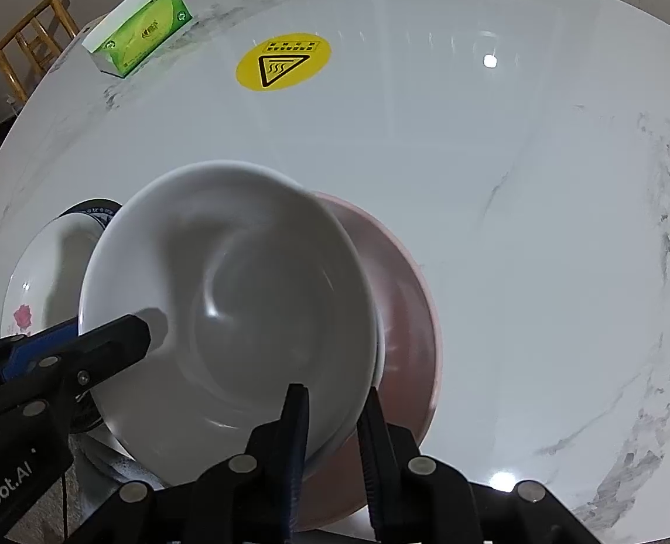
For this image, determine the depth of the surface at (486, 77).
about 26.9 cm

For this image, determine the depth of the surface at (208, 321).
about 15.5 cm

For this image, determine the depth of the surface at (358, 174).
about 25.3 cm

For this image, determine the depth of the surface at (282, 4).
about 36.0 cm

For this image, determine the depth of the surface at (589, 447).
about 16.6 cm

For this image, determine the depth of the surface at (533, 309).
about 20.2 cm

